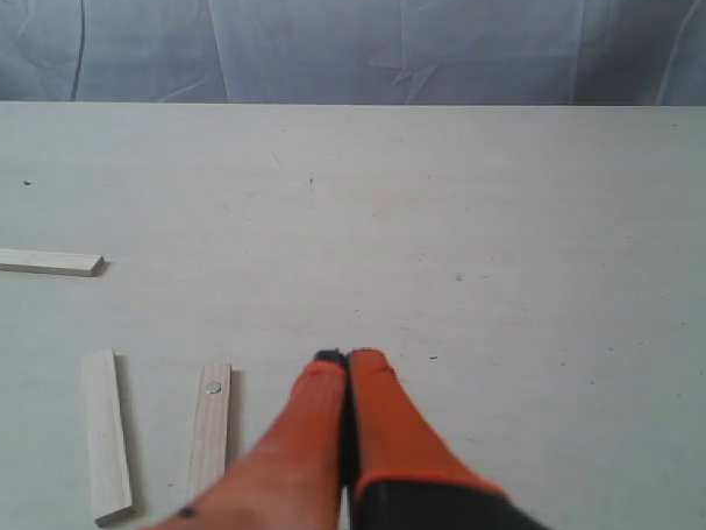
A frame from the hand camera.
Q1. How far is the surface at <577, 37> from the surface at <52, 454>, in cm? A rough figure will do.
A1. 71 cm

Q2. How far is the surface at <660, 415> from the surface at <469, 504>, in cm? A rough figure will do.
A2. 30 cm

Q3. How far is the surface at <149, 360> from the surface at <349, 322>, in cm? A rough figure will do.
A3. 13 cm

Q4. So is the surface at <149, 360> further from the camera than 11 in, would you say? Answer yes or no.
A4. yes

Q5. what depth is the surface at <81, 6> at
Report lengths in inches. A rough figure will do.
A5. 29 in

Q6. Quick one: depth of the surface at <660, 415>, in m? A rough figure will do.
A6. 0.32 m

